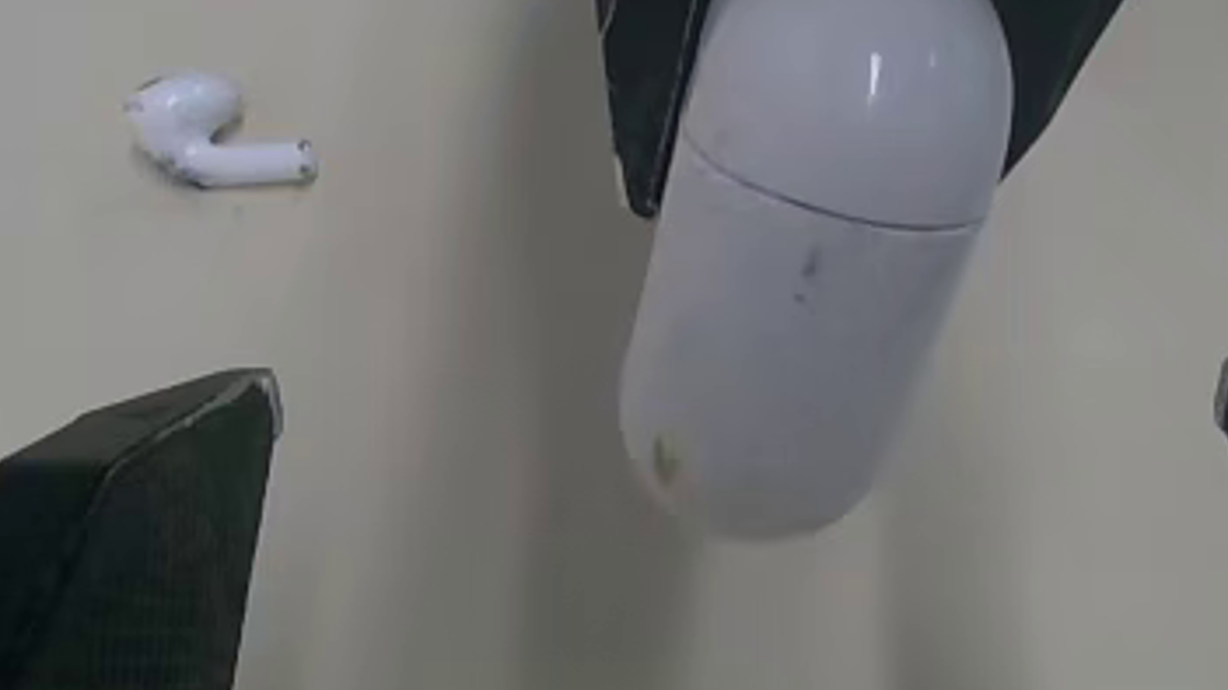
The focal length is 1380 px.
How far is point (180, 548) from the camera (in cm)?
8.1
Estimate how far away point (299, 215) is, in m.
0.219
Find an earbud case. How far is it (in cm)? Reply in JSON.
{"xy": [802, 253], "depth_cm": 8.3}
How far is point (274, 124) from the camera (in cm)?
23.0
